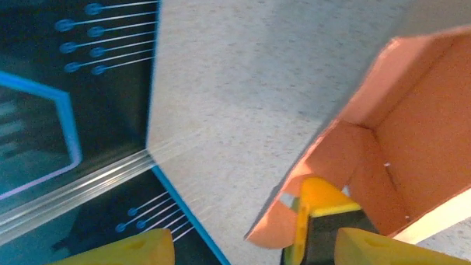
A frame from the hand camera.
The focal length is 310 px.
* **lateral correction for the paper box at (x=443, y=50) (cm):** right by 13.4
* **camera depth of the paper box at (x=443, y=50) (cm):** 21.1
